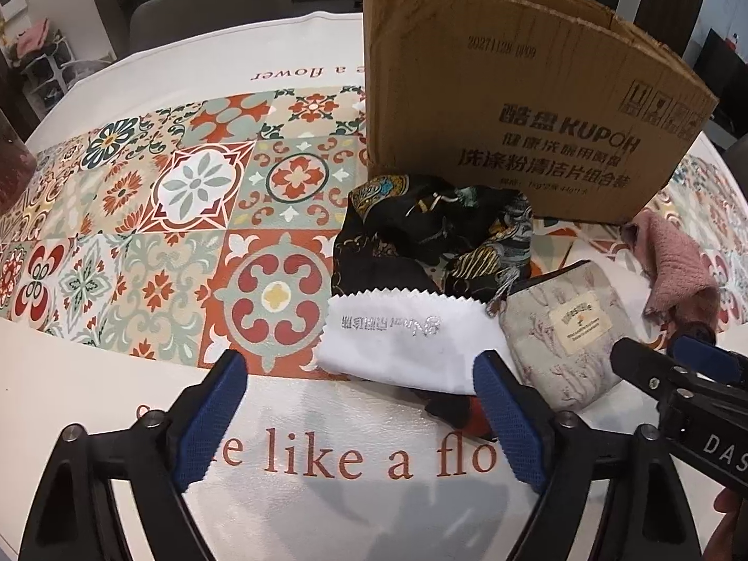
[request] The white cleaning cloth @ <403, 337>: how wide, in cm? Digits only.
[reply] 4.7
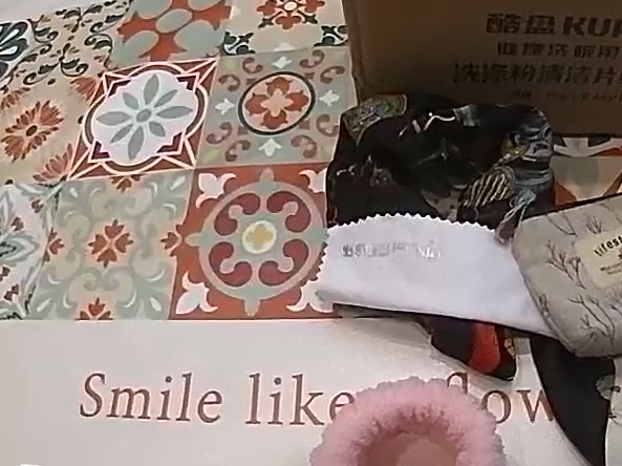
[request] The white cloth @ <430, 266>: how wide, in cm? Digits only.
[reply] 4.6
